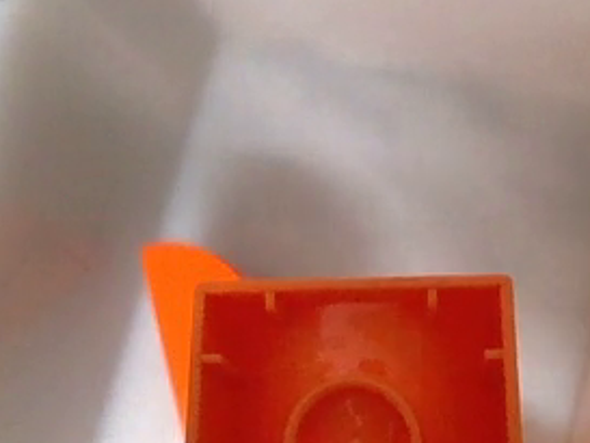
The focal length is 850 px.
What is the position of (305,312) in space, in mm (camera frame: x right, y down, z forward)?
(1, 9, 84)

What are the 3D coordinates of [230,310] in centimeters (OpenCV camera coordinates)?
(-0.6, 0.9, 8.4)

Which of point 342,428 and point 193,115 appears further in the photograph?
point 193,115

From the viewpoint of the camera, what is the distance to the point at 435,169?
0.611ft

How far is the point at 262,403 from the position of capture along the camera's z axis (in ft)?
0.270

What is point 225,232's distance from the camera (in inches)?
7.61

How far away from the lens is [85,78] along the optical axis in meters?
0.149

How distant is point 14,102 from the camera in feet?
0.432

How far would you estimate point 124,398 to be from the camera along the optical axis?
0.191 metres

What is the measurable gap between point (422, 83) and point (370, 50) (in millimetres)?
16

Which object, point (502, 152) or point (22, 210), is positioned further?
point (502, 152)

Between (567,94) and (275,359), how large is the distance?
0.109 metres

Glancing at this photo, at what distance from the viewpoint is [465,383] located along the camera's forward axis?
80mm

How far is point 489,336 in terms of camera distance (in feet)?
0.266

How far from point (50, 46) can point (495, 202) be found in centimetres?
9.8

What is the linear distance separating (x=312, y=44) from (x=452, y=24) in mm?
38

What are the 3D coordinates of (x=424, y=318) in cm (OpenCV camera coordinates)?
(1.3, 0.9, 8.3)

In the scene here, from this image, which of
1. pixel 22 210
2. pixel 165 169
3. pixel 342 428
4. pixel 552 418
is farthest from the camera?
pixel 165 169

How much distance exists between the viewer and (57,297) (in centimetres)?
16.0

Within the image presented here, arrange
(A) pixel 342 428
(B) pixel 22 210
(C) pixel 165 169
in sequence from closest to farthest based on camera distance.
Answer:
(A) pixel 342 428 → (B) pixel 22 210 → (C) pixel 165 169

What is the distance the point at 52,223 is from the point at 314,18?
6.5 centimetres

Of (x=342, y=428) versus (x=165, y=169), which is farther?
(x=165, y=169)

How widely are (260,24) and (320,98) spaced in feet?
0.077
